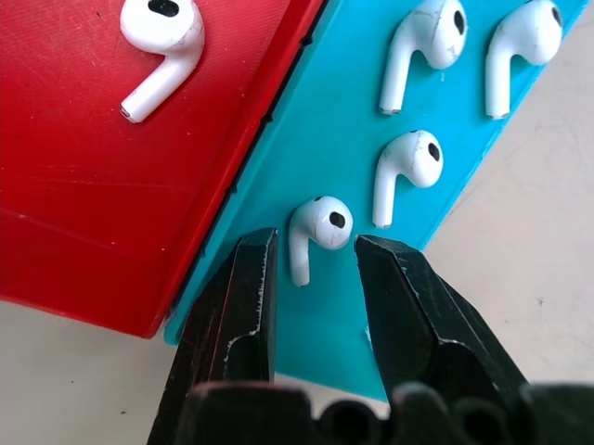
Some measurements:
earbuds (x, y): x=313, y=233
